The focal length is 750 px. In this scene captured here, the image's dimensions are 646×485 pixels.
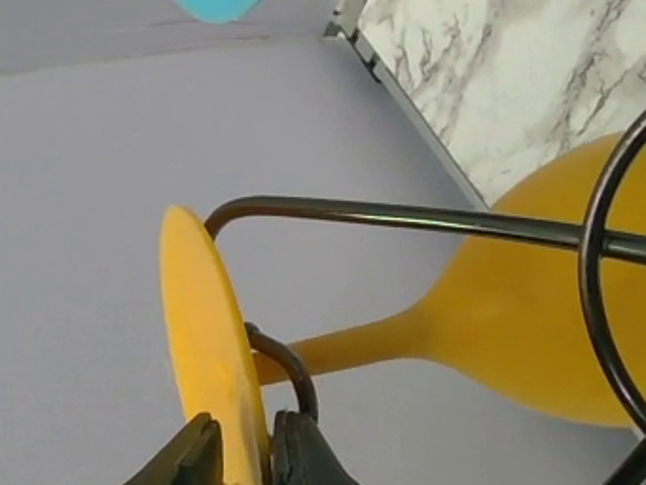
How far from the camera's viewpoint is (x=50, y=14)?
50.8cm

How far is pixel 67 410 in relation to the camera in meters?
0.388

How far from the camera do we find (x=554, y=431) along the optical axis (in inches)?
19.71

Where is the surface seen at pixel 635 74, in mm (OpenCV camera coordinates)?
(175, -92, 438)

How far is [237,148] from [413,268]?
15.6cm

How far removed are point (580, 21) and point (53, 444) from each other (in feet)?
1.255

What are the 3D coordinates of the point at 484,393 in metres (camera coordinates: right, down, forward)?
(0.109, 0.102, 0.499)

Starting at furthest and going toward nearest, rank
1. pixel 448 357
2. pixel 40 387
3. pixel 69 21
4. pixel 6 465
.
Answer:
pixel 69 21 > pixel 40 387 > pixel 6 465 > pixel 448 357

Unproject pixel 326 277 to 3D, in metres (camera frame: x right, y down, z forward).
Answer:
(0.002, 0.025, 0.511)

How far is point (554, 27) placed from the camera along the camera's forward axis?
474 millimetres

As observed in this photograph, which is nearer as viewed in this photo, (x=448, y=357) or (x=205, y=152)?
(x=448, y=357)

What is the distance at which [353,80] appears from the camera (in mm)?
652

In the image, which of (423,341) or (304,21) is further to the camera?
(304,21)

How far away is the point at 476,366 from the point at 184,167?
0.384 metres

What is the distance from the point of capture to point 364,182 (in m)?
0.583

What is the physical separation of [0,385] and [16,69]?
245mm

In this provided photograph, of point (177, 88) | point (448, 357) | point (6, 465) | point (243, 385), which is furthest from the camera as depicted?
point (177, 88)

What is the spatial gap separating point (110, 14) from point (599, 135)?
1.106 feet

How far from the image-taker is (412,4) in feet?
1.854

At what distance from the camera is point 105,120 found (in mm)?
527

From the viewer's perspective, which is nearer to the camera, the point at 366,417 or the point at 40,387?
the point at 40,387

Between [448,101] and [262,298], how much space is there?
0.661 feet

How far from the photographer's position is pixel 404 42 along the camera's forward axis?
0.580 metres
